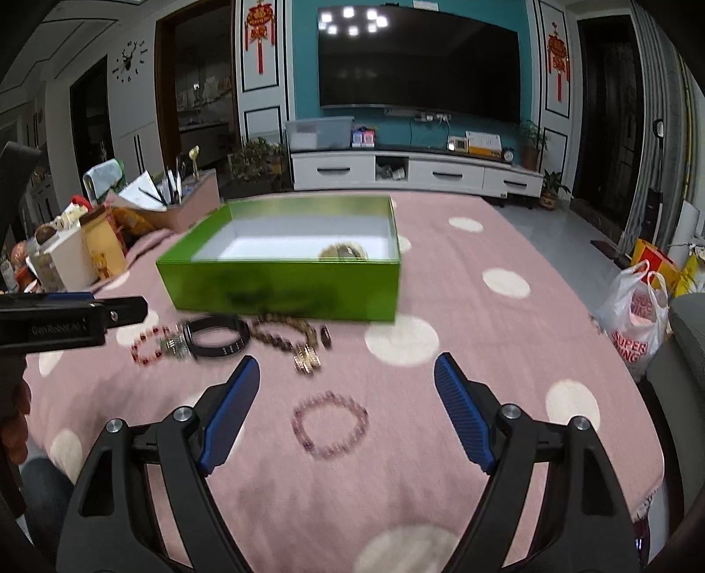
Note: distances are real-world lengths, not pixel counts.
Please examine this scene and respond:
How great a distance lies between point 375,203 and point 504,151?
2.113m

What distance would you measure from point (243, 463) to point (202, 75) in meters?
4.666

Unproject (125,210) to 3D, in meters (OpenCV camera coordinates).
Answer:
(-0.474, -0.160, 0.412)

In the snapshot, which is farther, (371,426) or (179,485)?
(371,426)

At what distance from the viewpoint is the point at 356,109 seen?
71.51 inches

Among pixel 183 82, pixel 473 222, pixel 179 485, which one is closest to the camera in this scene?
pixel 179 485

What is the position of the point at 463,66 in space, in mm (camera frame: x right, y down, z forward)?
(898, -1726, 1461)

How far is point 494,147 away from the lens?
1836mm

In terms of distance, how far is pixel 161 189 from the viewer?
50.4cm

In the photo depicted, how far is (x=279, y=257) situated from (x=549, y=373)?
0.379 metres

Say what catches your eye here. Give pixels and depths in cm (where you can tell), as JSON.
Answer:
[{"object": "TV", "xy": [418, 72], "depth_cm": 155.3}, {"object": "pink bead bracelet", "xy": [330, 425]}, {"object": "white cabinet", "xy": [414, 174], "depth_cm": 181.1}]

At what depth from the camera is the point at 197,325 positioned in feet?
0.843

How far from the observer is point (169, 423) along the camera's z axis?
0.060 meters

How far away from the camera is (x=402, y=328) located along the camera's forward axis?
0.889 feet

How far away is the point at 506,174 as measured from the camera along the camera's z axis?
173.6cm

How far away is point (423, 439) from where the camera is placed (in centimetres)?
17.2

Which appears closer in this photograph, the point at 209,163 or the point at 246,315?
the point at 246,315

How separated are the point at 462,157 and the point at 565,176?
4.378ft
